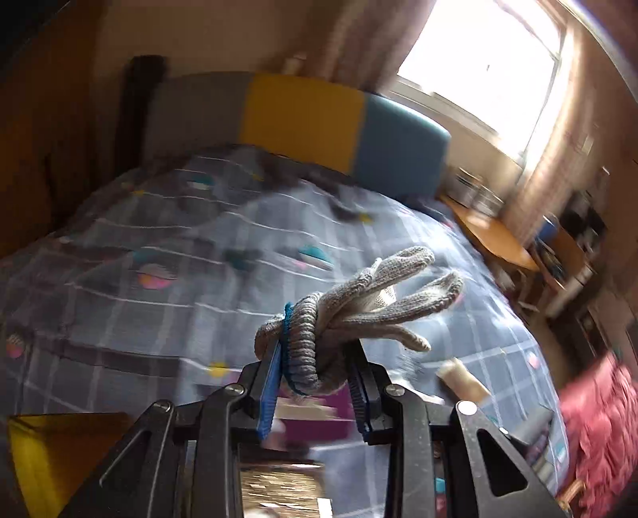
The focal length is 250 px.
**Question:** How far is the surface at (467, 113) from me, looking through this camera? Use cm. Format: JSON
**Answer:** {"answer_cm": 90.2}

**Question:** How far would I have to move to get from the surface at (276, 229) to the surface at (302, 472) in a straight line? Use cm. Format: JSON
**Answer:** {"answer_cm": 45.6}

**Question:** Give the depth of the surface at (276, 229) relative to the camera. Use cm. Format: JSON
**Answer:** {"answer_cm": 52.2}

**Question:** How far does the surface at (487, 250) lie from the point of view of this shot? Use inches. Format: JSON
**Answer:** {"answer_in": 31.3}

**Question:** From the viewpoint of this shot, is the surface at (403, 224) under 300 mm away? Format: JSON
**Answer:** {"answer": false}

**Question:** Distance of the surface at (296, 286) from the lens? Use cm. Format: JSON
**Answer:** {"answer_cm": 46.1}

